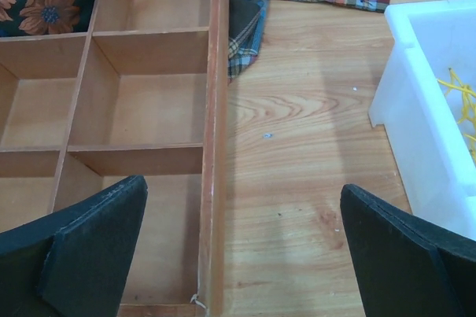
The wooden compartment box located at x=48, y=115 closer than 35cm to the fingertips? (Y/N) Y
Should the hand be moved left or right to match up with the white bin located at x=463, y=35? Reply in plain English. Right.
What's the depth to the white bin? Use cm. A rough figure will do. Reply in plain English. Roughly 22cm.
